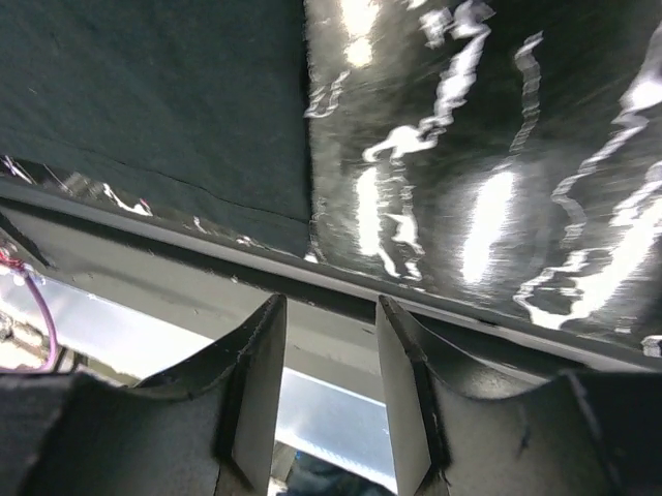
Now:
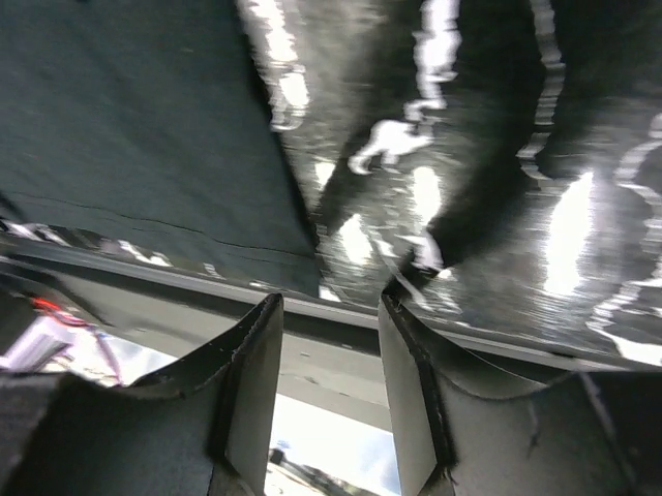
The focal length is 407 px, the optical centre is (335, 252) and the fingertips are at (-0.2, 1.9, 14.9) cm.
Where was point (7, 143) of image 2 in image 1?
[10, 75]
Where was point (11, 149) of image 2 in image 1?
[12, 81]
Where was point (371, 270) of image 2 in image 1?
[356, 239]
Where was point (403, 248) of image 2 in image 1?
[388, 224]
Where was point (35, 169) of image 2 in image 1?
[33, 105]
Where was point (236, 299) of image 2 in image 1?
[210, 254]
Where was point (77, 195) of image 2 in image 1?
[73, 136]
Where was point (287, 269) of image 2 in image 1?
[279, 230]
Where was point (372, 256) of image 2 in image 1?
[360, 228]
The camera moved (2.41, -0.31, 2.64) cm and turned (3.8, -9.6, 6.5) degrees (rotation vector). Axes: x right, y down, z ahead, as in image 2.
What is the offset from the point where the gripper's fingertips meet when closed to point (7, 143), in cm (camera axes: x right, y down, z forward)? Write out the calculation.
In image 1: (10, 75)
Lens distortion: small
With the camera's turn undone = (10, 75) rotated by (-3.8, 9.6, -6.5) degrees = (101, 152)
Disparity in x = 101 - 7 = 94 px
Pixels from centre = 101 - 335 = -234 px
Depth = (focal length * move right - pixels from centre * move ahead) / disparity = (407 * 2.41 - (-234) * 2.64) / 94 = (980.87 - (-617.76)) / 94 = 1598.63 / 94 = 17.0 cm
Right of the camera ≈ -13.9 cm
Down from the camera ≈ -4.6 cm
From the fingertips = (right, down, depth) - fingertips = (-13.9, -4.6, 17.0) - (-0.2, 1.9, 14.9) = (-13.7, -6.5, 2.1) cm
Between the fingers? no
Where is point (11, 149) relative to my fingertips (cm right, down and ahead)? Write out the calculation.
In image 1: (12, 81)
Lens distortion: small
With the camera's turn undone = (12, 81) rotated by (-3.8, 9.6, -6.5) degrees = (103, 157)
Disparity in x = 103 - 11 = 92 px
Pixels from centre = 103 - 335 = -232 px
Depth = (focal length * move right - pixels from centre * move ahead) / disparity = (407 * 2.41 - (-232) * 2.64) / 92 = (980.87 - (-612.48)) / 92 = 1593.35 / 92 = 17.3 cm
Right of the camera ≈ -14.0 cm
Down from the camera ≈ -4.5 cm
From the fingertips = (right, down, depth) - fingertips = (-14.0, -4.5, 17.3) - (-0.2, 1.9, 14.9) = (-13.8, -6.4, 2.4) cm
Between the fingers? no
